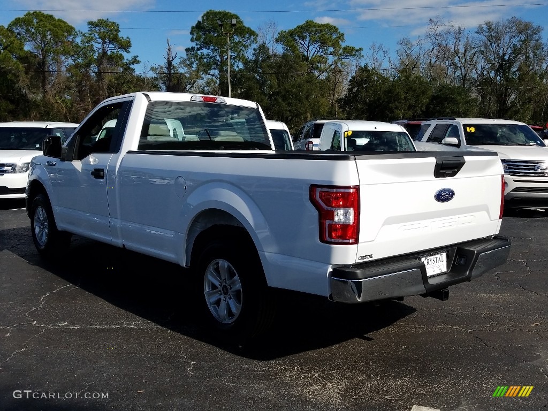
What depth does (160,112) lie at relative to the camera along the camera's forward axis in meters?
5.69

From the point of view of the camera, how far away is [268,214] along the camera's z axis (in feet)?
12.7

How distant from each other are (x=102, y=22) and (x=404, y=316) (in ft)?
220

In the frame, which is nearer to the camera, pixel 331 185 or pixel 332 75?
pixel 331 185

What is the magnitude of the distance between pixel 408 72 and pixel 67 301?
144 ft

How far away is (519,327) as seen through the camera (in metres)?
4.81

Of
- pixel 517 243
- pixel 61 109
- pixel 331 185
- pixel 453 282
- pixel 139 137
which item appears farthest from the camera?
pixel 61 109

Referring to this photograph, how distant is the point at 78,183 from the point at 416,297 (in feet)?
12.4

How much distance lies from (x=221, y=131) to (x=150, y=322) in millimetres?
2180

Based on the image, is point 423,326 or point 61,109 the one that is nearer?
point 423,326

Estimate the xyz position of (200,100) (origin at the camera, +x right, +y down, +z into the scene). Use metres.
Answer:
(-0.78, -1.13, 6.00)

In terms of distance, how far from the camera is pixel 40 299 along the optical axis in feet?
18.3

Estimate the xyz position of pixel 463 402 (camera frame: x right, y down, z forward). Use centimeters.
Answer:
(117, 122, 347)

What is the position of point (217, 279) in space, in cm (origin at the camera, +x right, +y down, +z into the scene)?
(-45, 59, 446)

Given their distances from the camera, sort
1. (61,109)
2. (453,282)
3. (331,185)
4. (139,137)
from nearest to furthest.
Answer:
(331,185)
(453,282)
(139,137)
(61,109)

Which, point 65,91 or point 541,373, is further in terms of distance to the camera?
point 65,91

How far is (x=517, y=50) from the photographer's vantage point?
5009cm

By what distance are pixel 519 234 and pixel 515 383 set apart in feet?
19.1

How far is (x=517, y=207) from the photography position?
39.0ft

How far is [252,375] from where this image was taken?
12.6 feet

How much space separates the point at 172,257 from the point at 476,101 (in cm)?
4155

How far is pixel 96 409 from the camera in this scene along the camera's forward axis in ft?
11.1

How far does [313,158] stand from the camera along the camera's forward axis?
366 centimetres
